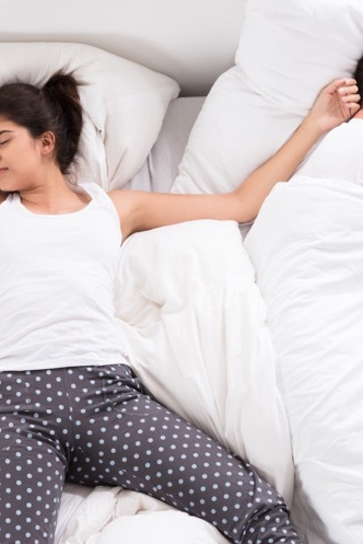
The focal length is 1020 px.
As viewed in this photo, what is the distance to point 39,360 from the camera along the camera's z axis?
67.5 inches

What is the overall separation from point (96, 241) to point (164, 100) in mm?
414

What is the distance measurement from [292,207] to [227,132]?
29cm

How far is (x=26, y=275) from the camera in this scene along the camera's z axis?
1796mm

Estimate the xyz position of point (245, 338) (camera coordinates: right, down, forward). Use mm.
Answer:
(107, 112, 1704)

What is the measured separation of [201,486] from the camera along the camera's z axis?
5.25ft

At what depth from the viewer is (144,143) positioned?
2.08 metres

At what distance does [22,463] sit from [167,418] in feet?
0.84

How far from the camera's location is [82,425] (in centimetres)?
166

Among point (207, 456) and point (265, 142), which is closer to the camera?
point (207, 456)

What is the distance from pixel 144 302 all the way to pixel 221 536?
477 mm

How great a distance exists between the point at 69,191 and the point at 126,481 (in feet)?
1.95

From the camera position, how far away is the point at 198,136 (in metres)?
2.07

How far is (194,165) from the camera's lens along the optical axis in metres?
2.05

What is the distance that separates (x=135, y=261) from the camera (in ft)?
6.18

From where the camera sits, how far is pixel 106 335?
1776mm

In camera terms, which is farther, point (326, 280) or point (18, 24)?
point (18, 24)

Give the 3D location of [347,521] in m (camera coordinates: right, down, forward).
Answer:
(0.26, 0.39, 1.56)

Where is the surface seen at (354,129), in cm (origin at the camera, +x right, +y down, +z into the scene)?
(31, -25, 189)

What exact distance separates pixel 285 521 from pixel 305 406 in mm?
187
